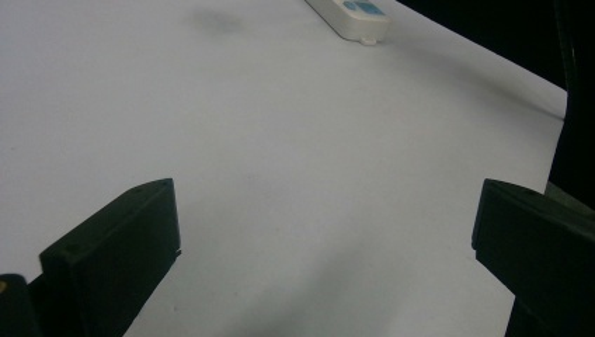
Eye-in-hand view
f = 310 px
What distance separates point 87,275 from the camera?
Answer:
about 5.7 centimeters
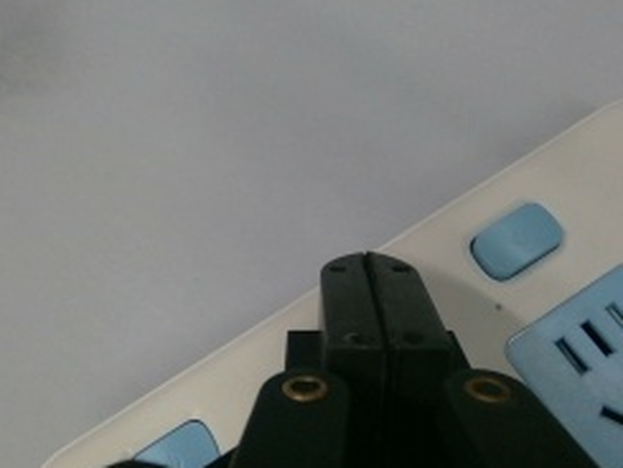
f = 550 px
What distance separates point 232,202 from the camera?
Answer:
about 16.0 centimeters
